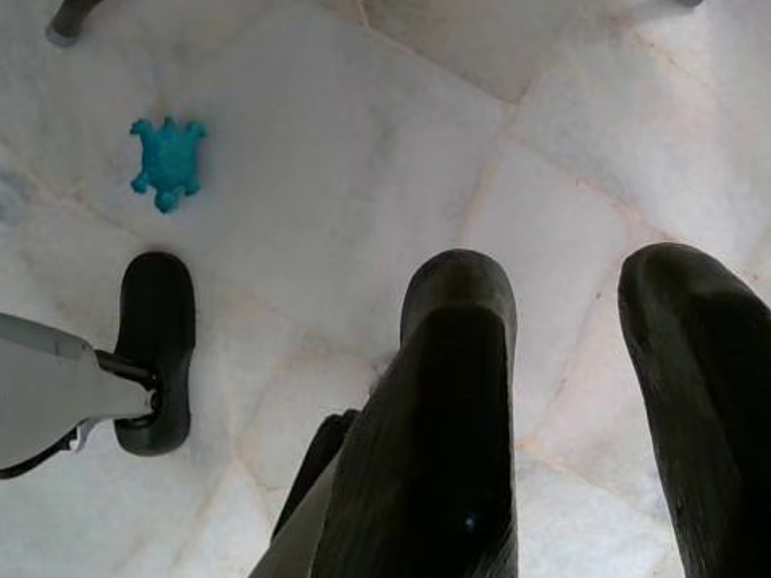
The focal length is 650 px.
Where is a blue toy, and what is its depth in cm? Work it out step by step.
Pixel: (168, 160)
Edge pixels: (168, 117), (170, 212)
Apparent size = √((170 - 168)² + (212 - 117)²) = 95 px
Real size ≈ 9.2 cm
Depth = focal length × real size / apparent size = 650 × 9.2 / 95 = 62.9 cm
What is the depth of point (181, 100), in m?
0.642
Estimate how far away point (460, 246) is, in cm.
64.1
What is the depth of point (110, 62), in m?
0.644
